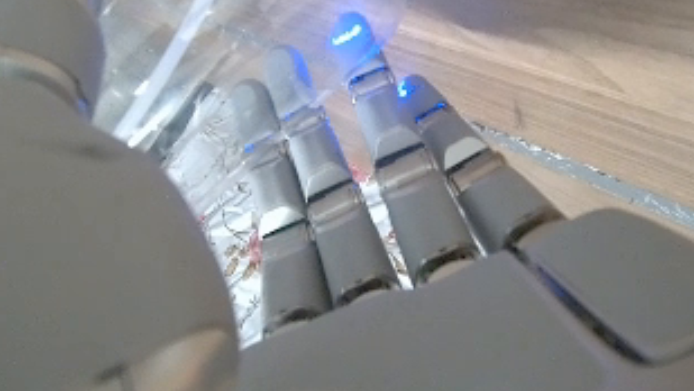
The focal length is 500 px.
Give me the range from the camera to the spot at pixel (362, 34). Report lengths in cm. Digits only.
14.6
Estimate the camera's range to the spot at pixel (344, 68). Report lengths in cm. Digits only.
14.9
For the log: distance between the spot at pixel (564, 91) and the spot at pixel (549, 178), in cm? Digits only.
9.7
Which has the larger distance to the camera, the spot at pixel (517, 79) or the spot at pixel (349, 66)?
spot at pixel (517, 79)
I want to know how far the spot at pixel (564, 91) is from the camera. Report lengths in cm. Digits only.
20.5
Which one is more in the foreground, the spot at pixel (549, 178) or the spot at pixel (638, 39)?
spot at pixel (638, 39)
